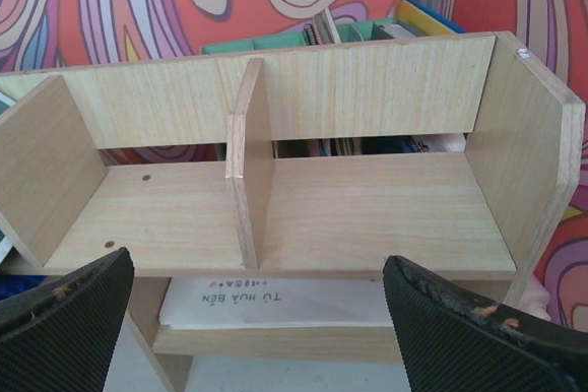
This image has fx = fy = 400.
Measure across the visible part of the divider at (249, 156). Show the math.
True size ≈ 16.8 cm
Endpoints: (245, 266), (254, 58)
Size in the image = √((254 - 245)² + (266 - 58)²) = 208 px
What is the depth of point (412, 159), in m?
0.380
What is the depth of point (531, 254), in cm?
26.3
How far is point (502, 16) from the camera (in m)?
0.468
